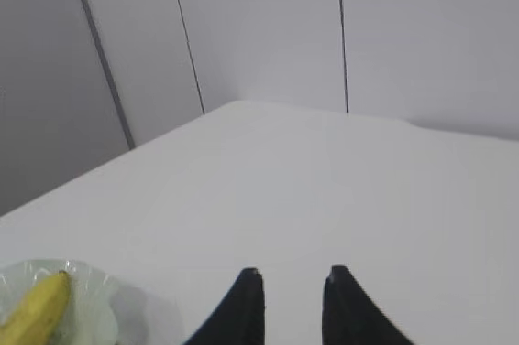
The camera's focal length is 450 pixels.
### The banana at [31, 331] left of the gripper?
yes

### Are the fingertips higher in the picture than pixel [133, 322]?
yes

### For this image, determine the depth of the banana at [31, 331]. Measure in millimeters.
approximately 415 mm

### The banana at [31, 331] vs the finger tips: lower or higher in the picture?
lower

